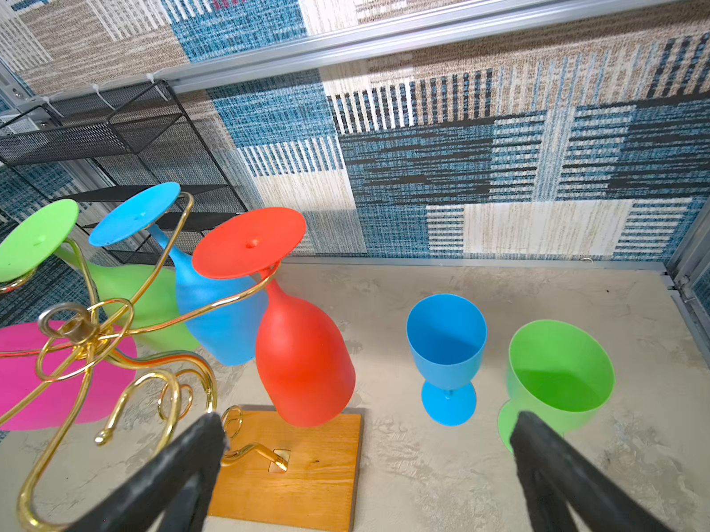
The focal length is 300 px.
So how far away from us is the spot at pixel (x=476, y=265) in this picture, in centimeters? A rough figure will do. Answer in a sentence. The spot at pixel (x=476, y=265) is at a depth of 57 cm.
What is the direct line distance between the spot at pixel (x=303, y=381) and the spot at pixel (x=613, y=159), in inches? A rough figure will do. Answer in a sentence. The real-world distance between the spot at pixel (x=303, y=381) and the spot at pixel (x=613, y=159) is approximately 20 in.
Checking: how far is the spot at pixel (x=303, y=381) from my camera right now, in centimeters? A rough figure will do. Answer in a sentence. The spot at pixel (x=303, y=381) is at a depth of 24 cm.
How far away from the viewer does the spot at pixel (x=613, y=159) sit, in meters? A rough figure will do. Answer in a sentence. The estimated depth of the spot at pixel (x=613, y=159) from the camera is 0.42 m.
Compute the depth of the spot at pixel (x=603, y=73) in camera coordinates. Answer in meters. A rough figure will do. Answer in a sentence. The distance between the lens and the spot at pixel (x=603, y=73) is 0.36 m.
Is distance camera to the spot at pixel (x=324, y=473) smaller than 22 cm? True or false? False.
